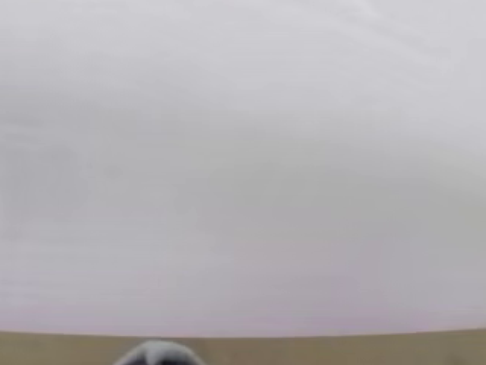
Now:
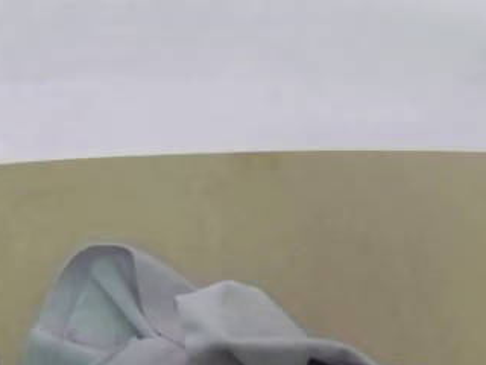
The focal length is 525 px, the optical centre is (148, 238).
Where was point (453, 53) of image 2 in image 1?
[419, 218]
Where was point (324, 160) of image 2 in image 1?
[258, 344]
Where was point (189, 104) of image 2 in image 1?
[129, 250]
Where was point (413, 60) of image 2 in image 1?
[376, 223]
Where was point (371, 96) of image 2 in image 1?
[324, 255]
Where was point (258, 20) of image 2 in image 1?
[215, 179]
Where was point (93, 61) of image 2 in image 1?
[31, 200]
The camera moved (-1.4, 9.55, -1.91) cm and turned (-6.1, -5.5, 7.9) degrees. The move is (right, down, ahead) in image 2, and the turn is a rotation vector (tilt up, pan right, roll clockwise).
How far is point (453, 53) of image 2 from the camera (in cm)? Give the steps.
Match in image 1: (419, 218)
Lens distortion: too large to triangulate
Depth by eye ≈ 52.3 cm
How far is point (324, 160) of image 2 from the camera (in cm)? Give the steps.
Match in image 1: (258, 344)
Lens distortion: too large to triangulate
Depth by eye ≈ 43.9 cm
